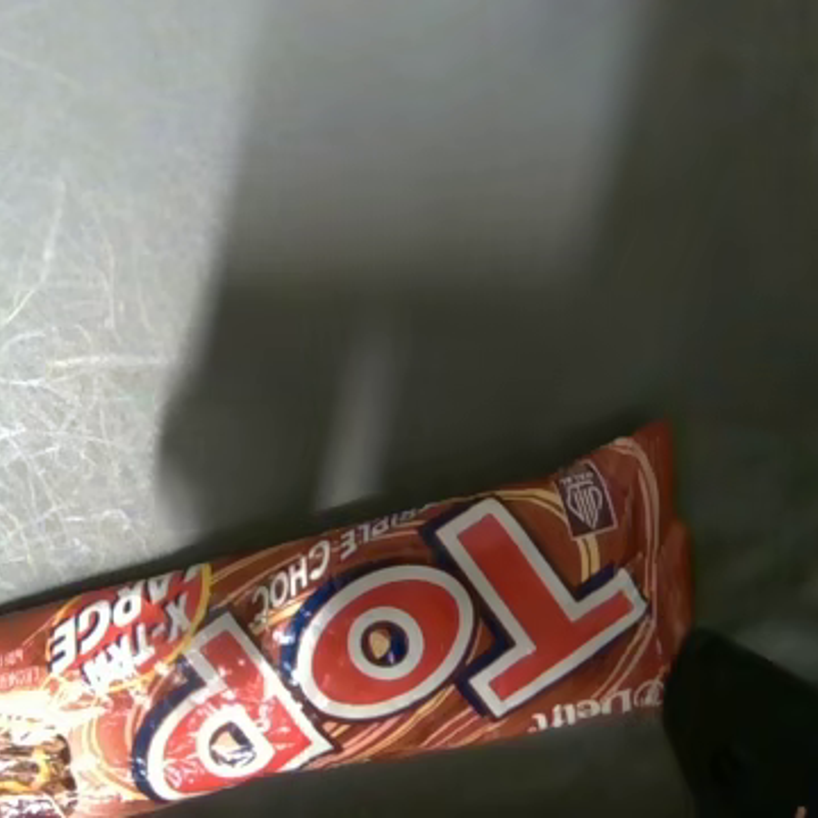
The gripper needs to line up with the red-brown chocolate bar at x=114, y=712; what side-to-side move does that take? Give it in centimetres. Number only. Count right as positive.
-3.3
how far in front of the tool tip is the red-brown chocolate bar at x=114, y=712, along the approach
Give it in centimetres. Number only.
2.3
